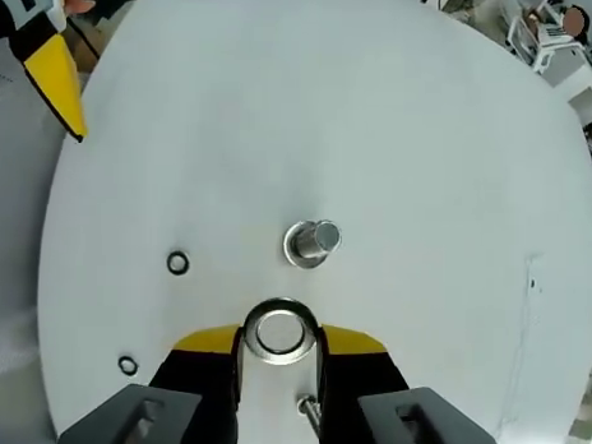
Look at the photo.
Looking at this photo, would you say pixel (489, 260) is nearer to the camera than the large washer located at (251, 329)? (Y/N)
N

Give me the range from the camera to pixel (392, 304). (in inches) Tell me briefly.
Pixel (392, 304) appears at a camera distance of 8.5 inches.

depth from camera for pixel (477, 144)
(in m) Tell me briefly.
The range from the camera to pixel (477, 144) is 0.270 meters.

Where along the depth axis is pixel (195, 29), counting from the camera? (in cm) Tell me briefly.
The distance from the camera to pixel (195, 29) is 23.2 centimeters.

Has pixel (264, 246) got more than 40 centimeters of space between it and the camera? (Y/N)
N

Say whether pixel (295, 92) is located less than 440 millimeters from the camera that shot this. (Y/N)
Y

